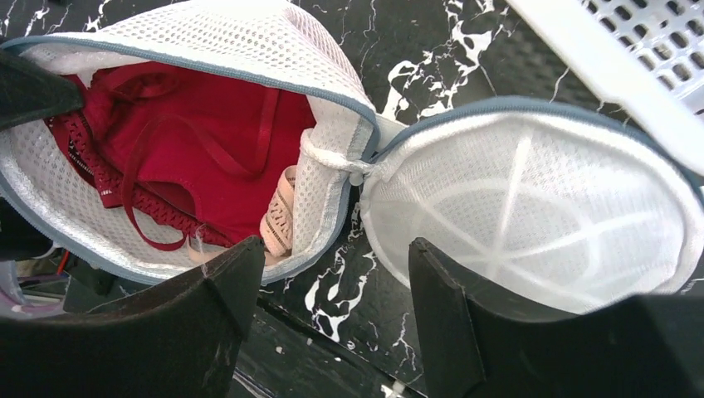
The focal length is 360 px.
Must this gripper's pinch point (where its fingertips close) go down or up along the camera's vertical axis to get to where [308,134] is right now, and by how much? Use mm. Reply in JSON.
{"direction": "up", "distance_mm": 51}

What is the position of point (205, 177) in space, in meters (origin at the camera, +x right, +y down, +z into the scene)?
(-0.084, -0.014, 0.206)

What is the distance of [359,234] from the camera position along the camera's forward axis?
27.1cm

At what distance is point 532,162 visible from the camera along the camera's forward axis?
0.147 meters

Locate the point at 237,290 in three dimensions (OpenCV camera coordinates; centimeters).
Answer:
(-3.6, 2.8, 11.2)

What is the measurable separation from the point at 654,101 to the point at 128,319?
0.550 feet

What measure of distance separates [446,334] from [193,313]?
0.062m

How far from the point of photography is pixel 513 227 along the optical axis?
0.167m

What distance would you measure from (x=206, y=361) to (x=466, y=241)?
133mm

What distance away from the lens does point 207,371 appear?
0.090 m

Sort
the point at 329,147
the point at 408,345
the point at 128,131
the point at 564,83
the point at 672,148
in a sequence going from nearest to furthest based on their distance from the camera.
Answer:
the point at 672,148 → the point at 329,147 → the point at 128,131 → the point at 564,83 → the point at 408,345

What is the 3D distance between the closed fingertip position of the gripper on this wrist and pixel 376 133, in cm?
5.5

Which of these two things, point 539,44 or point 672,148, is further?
point 539,44

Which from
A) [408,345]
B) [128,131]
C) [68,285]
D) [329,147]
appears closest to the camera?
[329,147]

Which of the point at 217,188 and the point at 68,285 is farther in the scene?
the point at 68,285

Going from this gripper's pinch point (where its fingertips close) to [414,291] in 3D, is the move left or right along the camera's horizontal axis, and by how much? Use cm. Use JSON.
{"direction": "right", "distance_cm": 3.1}

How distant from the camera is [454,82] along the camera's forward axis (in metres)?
0.248

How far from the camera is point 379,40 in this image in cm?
26.4

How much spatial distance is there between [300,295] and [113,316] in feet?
0.746

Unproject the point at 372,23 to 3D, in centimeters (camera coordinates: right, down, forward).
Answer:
(1.5, -13.3, 26.6)

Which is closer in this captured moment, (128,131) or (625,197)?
(625,197)

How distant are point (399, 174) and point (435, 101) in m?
0.102

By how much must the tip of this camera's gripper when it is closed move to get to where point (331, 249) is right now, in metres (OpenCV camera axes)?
(-0.008, 0.018, 0.130)

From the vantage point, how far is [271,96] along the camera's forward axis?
0.204 metres

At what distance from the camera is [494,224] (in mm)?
170

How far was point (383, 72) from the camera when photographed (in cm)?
26.4

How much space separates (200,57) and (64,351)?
12.5 cm
